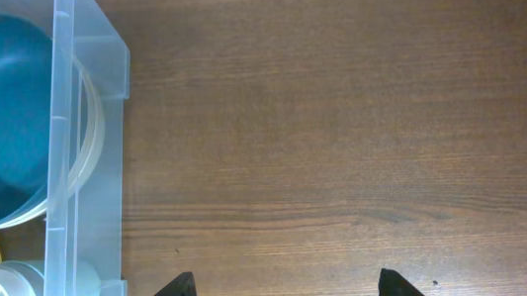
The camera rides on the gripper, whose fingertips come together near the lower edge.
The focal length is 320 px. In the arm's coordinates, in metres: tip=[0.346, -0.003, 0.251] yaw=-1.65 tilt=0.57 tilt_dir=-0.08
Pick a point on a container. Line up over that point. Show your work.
Container: at (90, 52)
Spot straight below the gripper: (281, 237)
Offset right in the picture ≈ -0.177 m
Offset up in the picture ≈ 0.172 m
Picture right, in the arm's axes = (cos(yaw), sin(yaw)) = (cos(-1.65), sin(-1.65)) = (-0.079, -0.997)
Picture up, in the arm's axes = (-sin(yaw), cos(yaw)) = (0.997, -0.079)
Move = offset right × picture right + offset up × picture up = -0.177 × (-0.079, -0.997) + 0.172 × (0.997, -0.079) = (0.185, 0.163) m
New position = tip + move = (0.346, -0.003) + (0.185, 0.163) = (0.531, 0.160) m
Distance to move = √(0.185² + 0.163²) = 0.247 m
Already lined up (within 0.02 m)? 0.247 ≥ 0.02, so no
